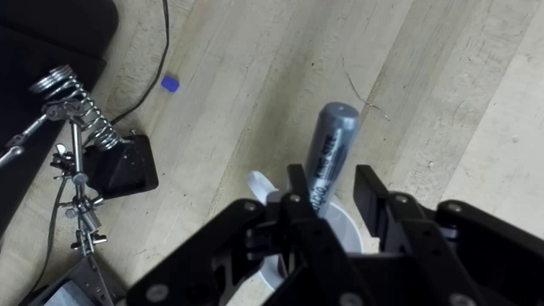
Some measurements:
How far does point x=397, y=73 lie from the point of view of this shot?

10.7 inches

Which object lies further away from the lens, point x=288, y=215 or point x=337, y=66?

Point x=337, y=66

What's the camera depth reading for point x=364, y=75?

10.8 inches

Is point x=55, y=203 further away from the camera than point x=318, y=91? Write 1 for yes and 0 for no.

1

I'd like to know the distance between point x=318, y=91 and point x=1, y=188.

11.2 inches

